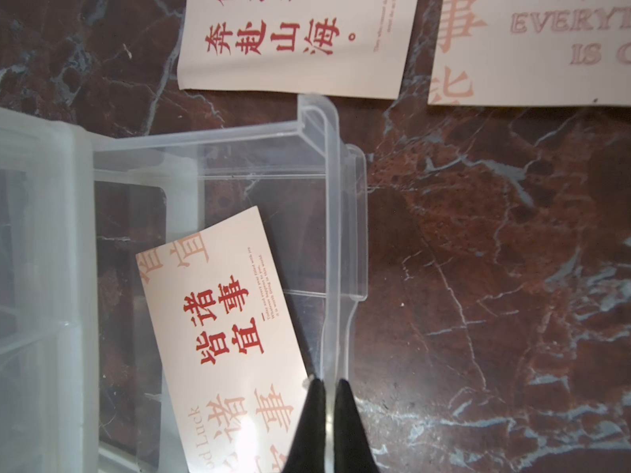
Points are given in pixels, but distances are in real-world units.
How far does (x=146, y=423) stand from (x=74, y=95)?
0.789 feet

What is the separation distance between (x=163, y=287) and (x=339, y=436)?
6.02 inches

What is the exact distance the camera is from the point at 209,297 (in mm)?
168

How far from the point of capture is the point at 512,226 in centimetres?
12.3

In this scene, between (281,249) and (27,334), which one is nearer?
(27,334)

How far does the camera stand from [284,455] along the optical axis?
6.3 centimetres

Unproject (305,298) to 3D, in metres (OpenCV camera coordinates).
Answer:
(-0.006, 0.035, 0.160)

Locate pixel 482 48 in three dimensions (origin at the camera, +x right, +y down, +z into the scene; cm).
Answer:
(7.9, -8.3, 12.2)

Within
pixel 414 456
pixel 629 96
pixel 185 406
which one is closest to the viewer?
pixel 629 96

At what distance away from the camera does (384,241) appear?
143 mm

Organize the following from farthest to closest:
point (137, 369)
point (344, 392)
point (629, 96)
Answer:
point (137, 369)
point (629, 96)
point (344, 392)

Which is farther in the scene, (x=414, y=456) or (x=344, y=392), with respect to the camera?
(x=414, y=456)

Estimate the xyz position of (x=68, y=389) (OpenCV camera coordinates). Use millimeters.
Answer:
(-106, 62, 120)

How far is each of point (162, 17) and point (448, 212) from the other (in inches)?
8.49

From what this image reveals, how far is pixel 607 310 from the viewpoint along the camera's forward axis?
0.113 metres

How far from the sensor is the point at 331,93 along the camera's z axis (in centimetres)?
14.5

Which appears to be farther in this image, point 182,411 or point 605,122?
point 182,411

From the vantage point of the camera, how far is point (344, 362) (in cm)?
15.1

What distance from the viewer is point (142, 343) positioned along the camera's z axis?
205 millimetres

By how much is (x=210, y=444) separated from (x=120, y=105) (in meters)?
0.224

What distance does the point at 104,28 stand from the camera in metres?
0.200

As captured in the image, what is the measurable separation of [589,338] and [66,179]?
23.5cm
